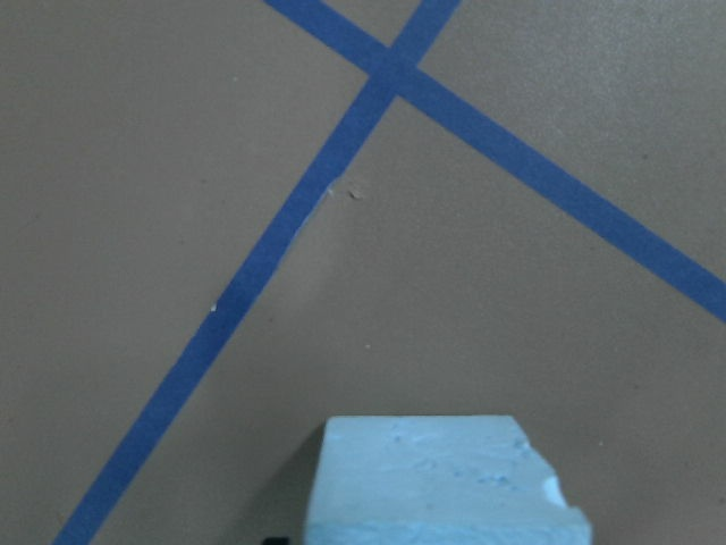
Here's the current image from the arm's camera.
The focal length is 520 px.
In camera coordinates, the spot at pixel (224,184) has a depth of 16.4 cm.
The photo places the spot at pixel (170,122) at a depth of 16.3 cm.
The spot at pixel (577,479) lies at roughly 16.9 cm from the camera.
The spot at pixel (170,122) and the spot at pixel (422,173) are 8.0 cm apart.
The spot at pixel (355,367) sits 16.8 cm from the camera.
Measured from the camera, the spot at pixel (590,438) is 16.8 cm away.
The 3D distance between the spot at pixel (590,438) and the spot at pixel (577,479) comes to 1.4 cm.
Seen from the camera, the spot at pixel (580,401) lies at a depth of 16.8 cm.
